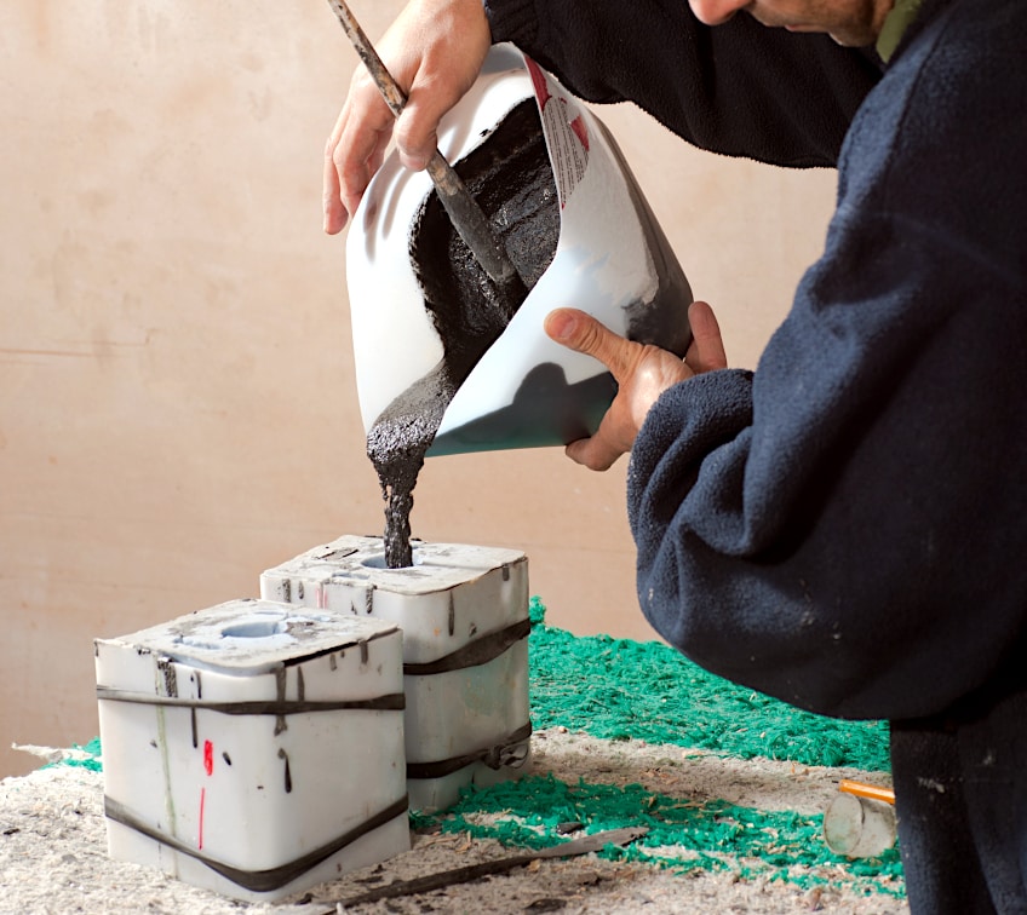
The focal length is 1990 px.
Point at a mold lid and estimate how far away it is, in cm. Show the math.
Position in the image: (252, 637)
Opposite edges: (99, 642), (397, 629)
Size in pixels = sqrt((397 - 99)**2 + (642 - 629)**2) = 298 px
True size ~ 21.6 cm
Distance from the camera = focal length * true size / size in pixels = 1990 * 21.6 / 298 = 144.2 cm
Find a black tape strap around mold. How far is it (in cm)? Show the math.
Position in the image: (259, 706)
Opposite edges: (97, 698), (405, 706)
Size in pixels = sqrt((405 - 97)**2 + (706 - 698)**2) = 308 px
True size ~ 21.8 cm
Distance from the camera = focal length * true size / size in pixels = 1990 * 21.8 / 308 = 140.9 cm
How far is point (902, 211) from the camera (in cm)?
105.7
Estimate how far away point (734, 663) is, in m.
1.162
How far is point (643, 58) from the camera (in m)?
1.508
